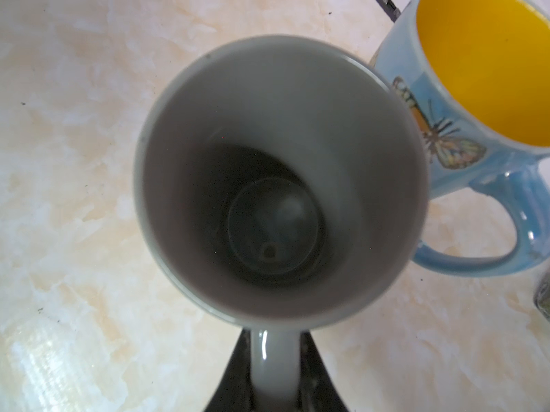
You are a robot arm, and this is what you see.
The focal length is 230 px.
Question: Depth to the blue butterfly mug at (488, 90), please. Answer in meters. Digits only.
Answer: 0.120

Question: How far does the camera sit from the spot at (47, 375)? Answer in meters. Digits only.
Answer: 0.137

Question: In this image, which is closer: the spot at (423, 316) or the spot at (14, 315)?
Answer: spot at (14, 315)

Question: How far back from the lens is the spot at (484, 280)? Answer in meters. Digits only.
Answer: 0.199

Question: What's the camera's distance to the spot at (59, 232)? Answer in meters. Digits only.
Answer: 0.153

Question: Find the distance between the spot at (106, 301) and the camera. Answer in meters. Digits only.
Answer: 0.149

